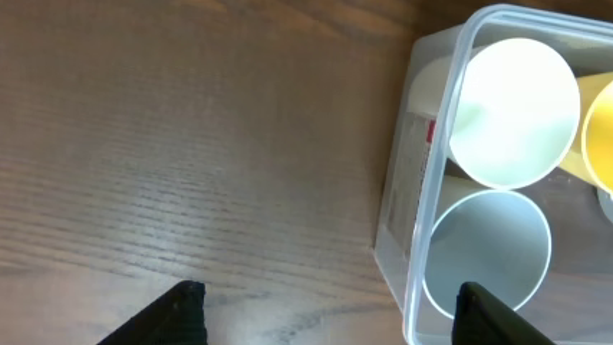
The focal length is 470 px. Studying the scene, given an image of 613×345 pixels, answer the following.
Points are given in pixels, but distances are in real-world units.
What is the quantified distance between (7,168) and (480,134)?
11.01 inches

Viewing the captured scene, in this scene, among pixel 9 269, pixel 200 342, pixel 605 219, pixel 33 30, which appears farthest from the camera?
pixel 605 219

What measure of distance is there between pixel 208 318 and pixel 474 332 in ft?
0.91

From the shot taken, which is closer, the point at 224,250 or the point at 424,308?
the point at 424,308

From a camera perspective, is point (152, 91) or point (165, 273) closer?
point (152, 91)

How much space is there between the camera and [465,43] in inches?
8.56

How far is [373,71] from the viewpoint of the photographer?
308mm

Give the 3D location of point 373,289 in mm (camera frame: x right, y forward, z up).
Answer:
(50, 347, -85)

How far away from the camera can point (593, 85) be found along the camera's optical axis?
0.25 metres

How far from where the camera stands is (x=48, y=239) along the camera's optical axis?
304 mm

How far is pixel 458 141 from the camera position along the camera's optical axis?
24.2cm

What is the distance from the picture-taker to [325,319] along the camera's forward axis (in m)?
0.35

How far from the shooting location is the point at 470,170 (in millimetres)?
240

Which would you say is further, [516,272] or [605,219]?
[605,219]

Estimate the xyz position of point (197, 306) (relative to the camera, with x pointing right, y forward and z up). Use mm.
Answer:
(-21, 94, -26)

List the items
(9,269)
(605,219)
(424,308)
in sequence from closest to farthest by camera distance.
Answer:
(424,308) → (9,269) → (605,219)

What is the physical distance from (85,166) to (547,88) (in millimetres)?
274

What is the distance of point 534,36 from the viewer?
0.23 metres

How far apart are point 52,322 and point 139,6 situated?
21.3 cm

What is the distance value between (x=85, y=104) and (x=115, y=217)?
7.4cm

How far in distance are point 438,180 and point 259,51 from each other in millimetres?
141

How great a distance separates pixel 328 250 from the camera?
334 millimetres

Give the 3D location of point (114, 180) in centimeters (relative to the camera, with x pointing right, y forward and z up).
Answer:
(-12.2, 30.1, -0.5)
